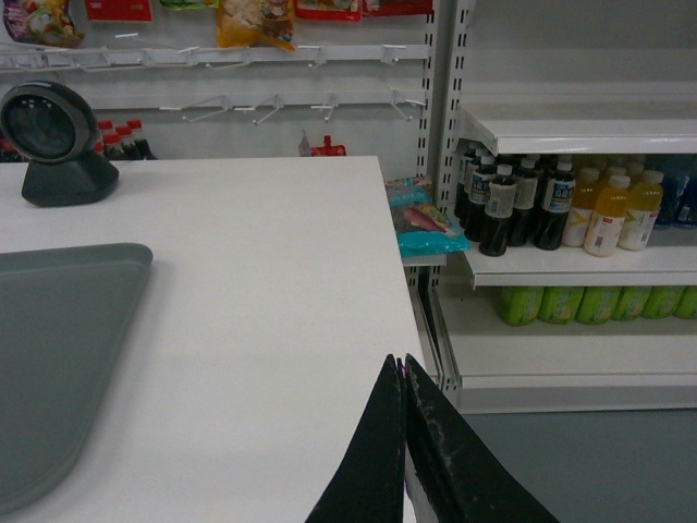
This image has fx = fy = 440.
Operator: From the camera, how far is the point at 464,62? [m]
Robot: 1.067
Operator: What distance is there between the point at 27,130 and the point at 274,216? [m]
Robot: 0.302
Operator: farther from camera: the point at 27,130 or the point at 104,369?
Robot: point at 27,130
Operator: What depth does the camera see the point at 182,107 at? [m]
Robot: 1.089
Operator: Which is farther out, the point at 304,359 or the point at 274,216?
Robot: point at 274,216
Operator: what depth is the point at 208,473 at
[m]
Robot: 0.234
